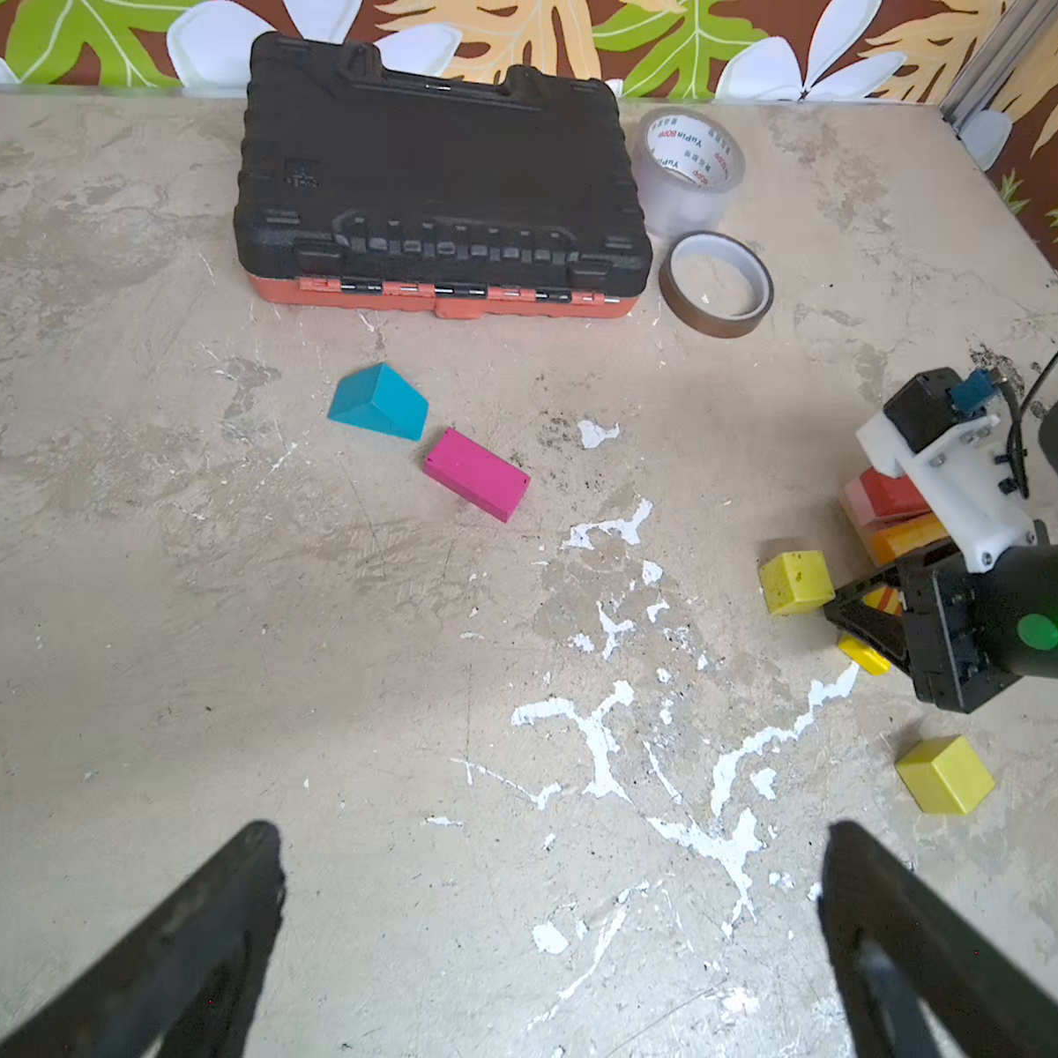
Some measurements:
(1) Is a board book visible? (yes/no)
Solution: No
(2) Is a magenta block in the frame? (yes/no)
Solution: Yes
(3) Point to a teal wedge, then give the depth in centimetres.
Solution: x=378, y=404, 35 centimeters
